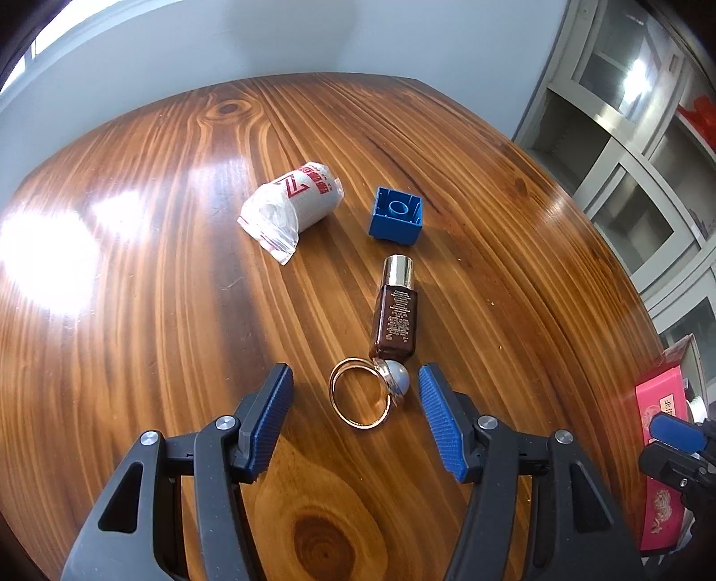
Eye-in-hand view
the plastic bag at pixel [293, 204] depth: 0.145 meters
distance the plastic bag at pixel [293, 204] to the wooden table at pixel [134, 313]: 0.120 meters
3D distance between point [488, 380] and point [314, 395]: 0.099 meters
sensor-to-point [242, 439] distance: 0.069 meters
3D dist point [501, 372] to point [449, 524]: 0.093 meters
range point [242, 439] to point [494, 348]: 0.147 meters
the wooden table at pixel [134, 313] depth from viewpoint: 0.130 meters
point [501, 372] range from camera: 0.145 meters
